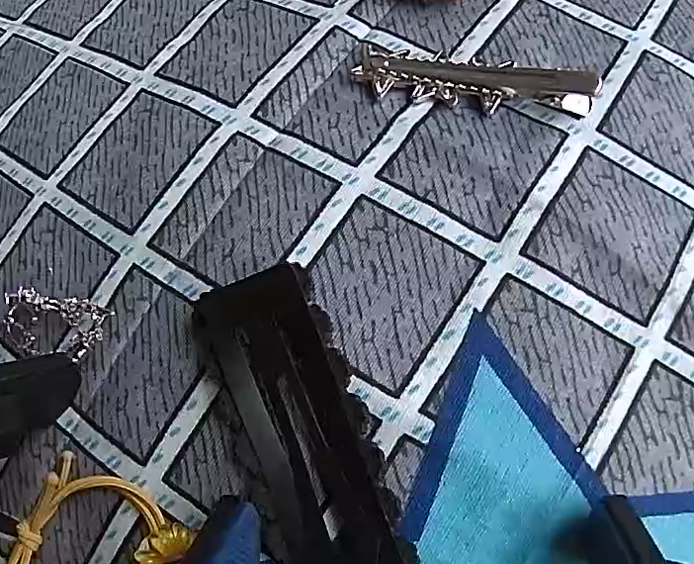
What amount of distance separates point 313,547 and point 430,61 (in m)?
0.121

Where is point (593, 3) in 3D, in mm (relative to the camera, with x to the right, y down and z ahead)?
(73, -89, 164)

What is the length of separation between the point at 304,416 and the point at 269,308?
24 millimetres

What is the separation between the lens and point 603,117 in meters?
0.147

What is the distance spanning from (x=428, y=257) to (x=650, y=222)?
56 millimetres

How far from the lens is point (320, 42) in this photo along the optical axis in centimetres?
16.5

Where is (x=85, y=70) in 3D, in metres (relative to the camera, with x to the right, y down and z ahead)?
(-0.085, -0.069, 0.176)

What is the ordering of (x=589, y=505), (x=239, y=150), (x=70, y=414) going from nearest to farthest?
(x=589, y=505) → (x=70, y=414) → (x=239, y=150)

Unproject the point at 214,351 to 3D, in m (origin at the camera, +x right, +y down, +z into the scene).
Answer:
(-0.030, 0.015, 0.132)

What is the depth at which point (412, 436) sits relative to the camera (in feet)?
0.406

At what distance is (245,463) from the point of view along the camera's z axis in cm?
12.4

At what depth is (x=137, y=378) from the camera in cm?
13.6

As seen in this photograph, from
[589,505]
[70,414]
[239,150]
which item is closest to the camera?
[589,505]

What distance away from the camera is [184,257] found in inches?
5.77

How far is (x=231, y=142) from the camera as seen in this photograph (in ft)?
0.512

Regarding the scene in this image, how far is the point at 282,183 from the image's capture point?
5.90 inches

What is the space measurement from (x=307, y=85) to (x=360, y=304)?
0.065 metres

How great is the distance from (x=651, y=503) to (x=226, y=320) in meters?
0.101

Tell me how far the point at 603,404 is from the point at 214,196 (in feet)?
0.346

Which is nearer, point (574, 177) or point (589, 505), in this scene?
point (589, 505)

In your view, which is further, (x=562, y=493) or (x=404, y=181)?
(x=404, y=181)

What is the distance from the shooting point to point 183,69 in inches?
6.65

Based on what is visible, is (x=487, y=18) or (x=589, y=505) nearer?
(x=589, y=505)
